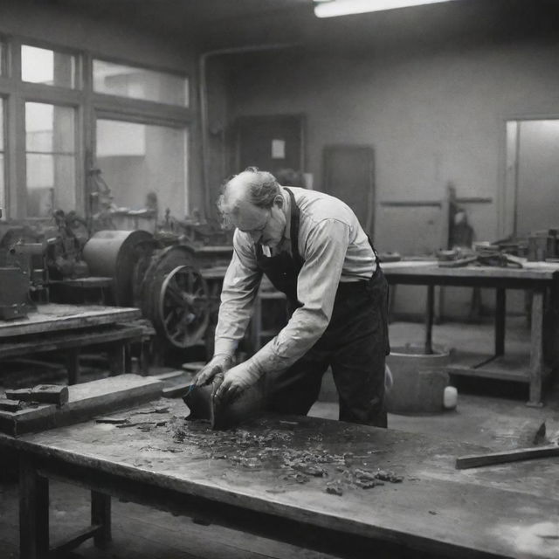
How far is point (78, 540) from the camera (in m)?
2.771
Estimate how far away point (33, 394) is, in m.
2.422
